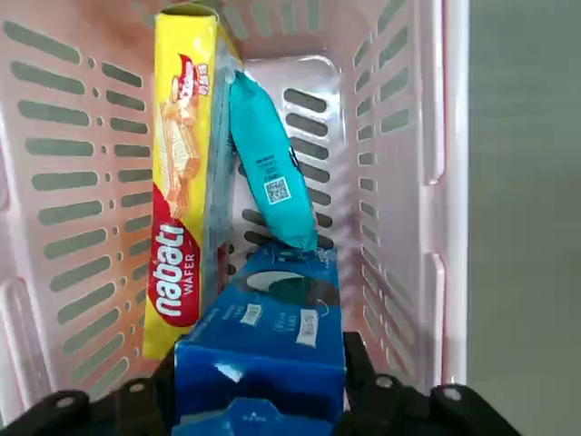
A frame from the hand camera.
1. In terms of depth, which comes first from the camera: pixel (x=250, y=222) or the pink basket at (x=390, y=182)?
In the depth comparison of pixel (x=250, y=222) and the pink basket at (x=390, y=182), the closer one is the pink basket at (x=390, y=182).
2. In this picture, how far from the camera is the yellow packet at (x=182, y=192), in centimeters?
The yellow packet at (x=182, y=192) appears at a camera distance of 19.0 centimeters.
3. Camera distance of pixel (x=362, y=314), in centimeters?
The distance from the camera to pixel (x=362, y=314) is 27.8 centimeters.
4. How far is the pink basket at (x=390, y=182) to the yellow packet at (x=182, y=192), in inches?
Taking depth into account, the pink basket at (x=390, y=182) and the yellow packet at (x=182, y=192) are 4.4 inches apart.
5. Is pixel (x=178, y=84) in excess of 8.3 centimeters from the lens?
yes
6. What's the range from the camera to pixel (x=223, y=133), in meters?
Pixel (x=223, y=133) has a depth from the camera of 0.224 meters.
